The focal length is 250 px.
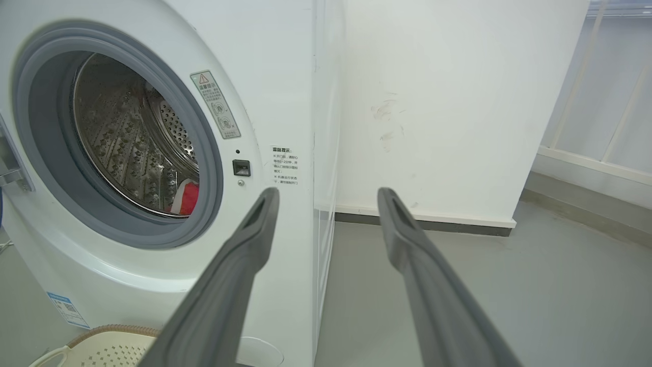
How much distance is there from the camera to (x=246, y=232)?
0.087 m

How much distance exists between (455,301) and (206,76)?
321 mm

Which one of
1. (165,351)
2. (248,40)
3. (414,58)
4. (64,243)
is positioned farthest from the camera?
(414,58)

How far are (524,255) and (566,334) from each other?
1.005 ft

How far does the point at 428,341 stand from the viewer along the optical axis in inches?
2.51

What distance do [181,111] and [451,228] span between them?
98.9 centimetres

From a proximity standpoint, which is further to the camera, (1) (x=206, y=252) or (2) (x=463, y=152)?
(2) (x=463, y=152)

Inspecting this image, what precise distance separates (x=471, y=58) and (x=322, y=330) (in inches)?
35.08

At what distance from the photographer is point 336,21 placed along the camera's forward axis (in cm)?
40.8

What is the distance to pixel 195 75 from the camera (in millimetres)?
290

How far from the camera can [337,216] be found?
40.96 inches

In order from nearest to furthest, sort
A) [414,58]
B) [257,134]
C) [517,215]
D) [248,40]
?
[248,40]
[257,134]
[414,58]
[517,215]

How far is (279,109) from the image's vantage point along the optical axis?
275mm

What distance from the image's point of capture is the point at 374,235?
978 millimetres

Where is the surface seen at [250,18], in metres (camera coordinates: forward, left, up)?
(0.241, 0.073, 0.157)

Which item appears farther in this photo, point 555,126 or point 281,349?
point 555,126

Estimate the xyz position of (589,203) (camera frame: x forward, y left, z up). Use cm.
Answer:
(107.7, -118.8, -10.5)

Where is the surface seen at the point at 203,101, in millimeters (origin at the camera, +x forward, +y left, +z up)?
(303, 148, 96)

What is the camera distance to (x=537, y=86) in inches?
30.17

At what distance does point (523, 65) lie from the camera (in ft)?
2.454

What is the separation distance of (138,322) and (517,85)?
3.913ft

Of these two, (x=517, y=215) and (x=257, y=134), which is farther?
(x=517, y=215)

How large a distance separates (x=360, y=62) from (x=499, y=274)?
2.682ft
